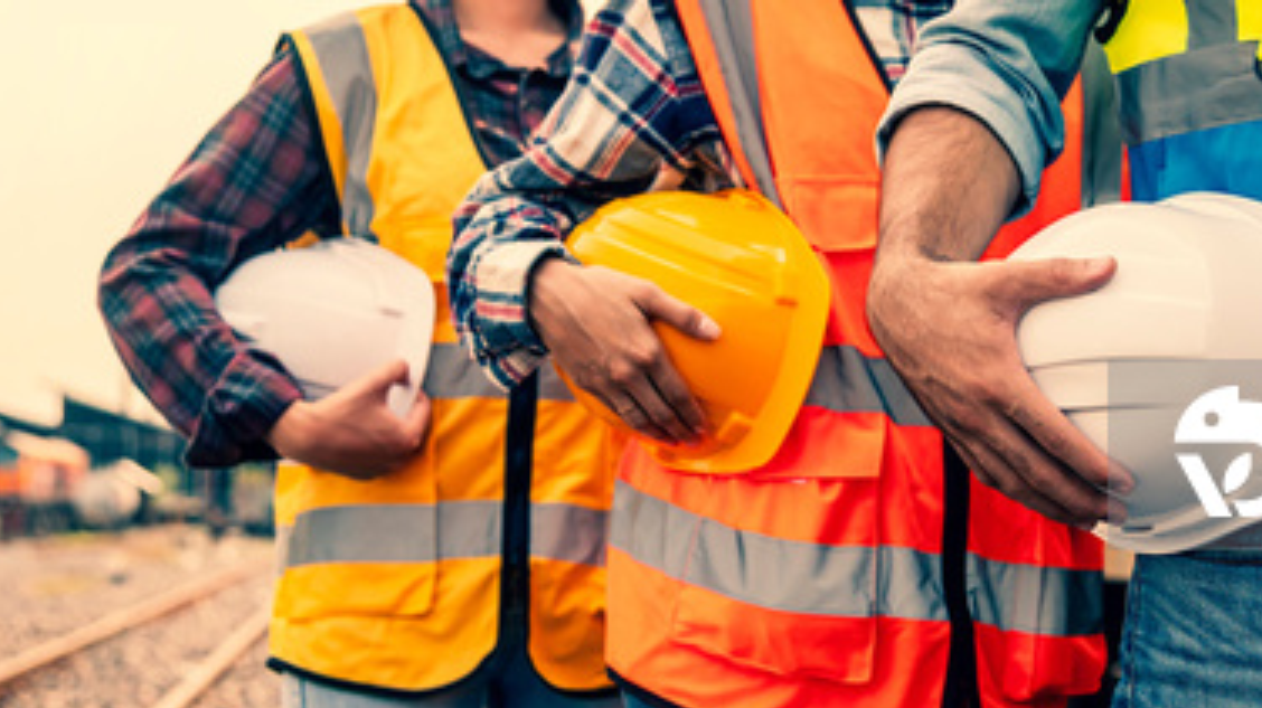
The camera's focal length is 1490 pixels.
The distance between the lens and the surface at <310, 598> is 1.79m.
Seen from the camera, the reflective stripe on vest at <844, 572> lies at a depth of 1.18m.
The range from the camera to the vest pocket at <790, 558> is 1.19m.
